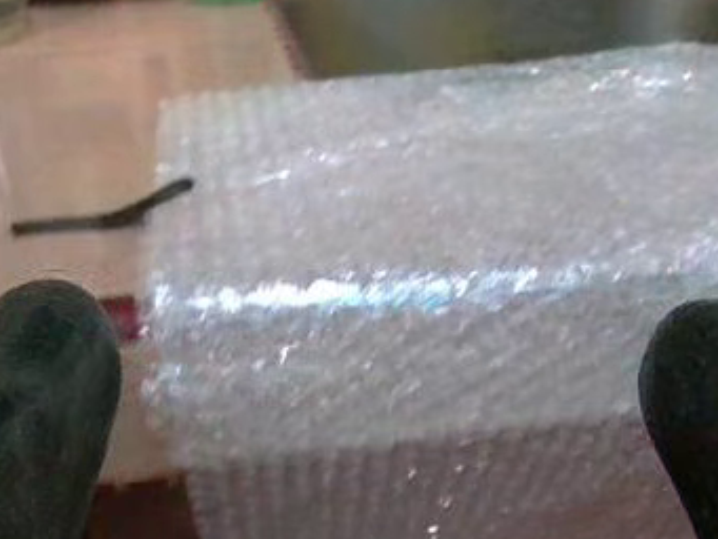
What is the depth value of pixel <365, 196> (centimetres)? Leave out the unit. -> 30
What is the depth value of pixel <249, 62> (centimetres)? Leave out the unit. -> 49
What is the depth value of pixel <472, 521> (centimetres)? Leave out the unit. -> 34
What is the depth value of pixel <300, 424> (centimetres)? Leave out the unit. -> 28
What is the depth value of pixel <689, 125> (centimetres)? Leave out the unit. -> 35
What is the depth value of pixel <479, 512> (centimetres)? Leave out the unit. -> 34
